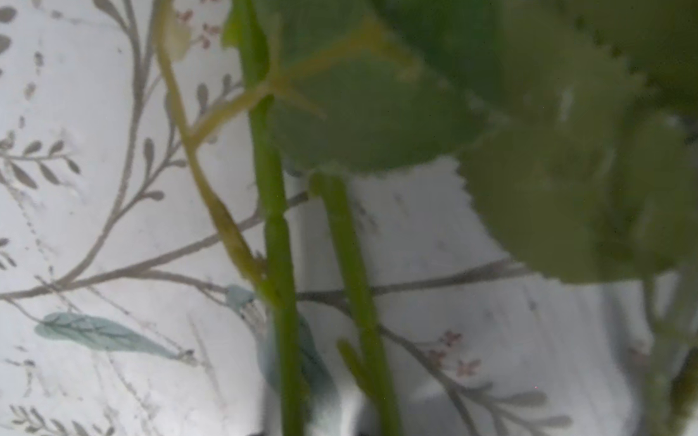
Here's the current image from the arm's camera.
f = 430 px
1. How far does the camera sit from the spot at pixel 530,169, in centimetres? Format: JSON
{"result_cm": 7.0}
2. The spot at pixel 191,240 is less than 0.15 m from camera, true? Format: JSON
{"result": true}
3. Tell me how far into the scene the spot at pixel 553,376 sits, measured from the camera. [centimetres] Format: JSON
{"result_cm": 8.3}
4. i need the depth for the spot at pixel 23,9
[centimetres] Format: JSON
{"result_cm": 8.0}
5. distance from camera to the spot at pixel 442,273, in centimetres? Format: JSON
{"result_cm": 8.1}
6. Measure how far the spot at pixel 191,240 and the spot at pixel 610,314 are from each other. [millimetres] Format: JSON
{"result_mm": 80}
